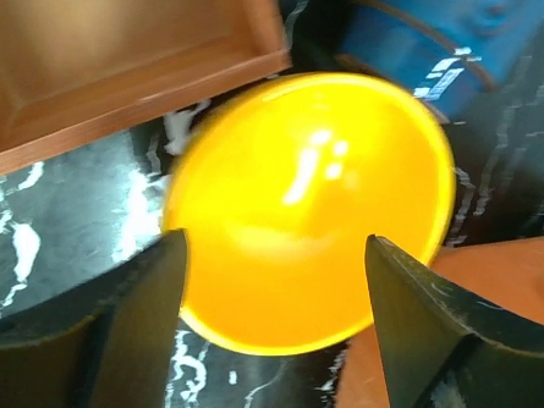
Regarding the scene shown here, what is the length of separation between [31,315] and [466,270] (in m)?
0.20

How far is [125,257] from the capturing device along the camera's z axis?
21.6 cm

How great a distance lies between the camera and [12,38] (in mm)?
159

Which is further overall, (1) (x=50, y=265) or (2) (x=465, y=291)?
(1) (x=50, y=265)

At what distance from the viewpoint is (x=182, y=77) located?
0.15 m

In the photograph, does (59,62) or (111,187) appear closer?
(59,62)

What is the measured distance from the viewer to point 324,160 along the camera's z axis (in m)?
0.19

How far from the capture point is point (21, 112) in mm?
163

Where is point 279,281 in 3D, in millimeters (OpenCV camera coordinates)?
(3, 32, 201)

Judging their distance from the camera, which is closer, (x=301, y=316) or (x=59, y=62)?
(x=59, y=62)

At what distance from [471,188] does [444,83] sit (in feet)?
0.41

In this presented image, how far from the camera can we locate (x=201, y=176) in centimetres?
15.5

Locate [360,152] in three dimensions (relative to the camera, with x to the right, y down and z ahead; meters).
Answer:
(0.035, -0.021, 0.188)

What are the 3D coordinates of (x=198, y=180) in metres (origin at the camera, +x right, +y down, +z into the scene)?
(-0.024, -0.008, 0.154)

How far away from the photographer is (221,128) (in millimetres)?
141

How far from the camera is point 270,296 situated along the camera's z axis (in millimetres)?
197

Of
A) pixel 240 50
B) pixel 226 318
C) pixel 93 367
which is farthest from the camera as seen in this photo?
pixel 226 318

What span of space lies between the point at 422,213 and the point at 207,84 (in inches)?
3.96

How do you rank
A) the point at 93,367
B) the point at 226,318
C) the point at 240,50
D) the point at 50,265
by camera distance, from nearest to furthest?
1. the point at 93,367
2. the point at 240,50
3. the point at 226,318
4. the point at 50,265

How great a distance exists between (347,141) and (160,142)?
0.251ft

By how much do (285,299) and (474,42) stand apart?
0.12 m

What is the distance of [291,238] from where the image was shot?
20.2 cm

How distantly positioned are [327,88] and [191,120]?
7.0 cm
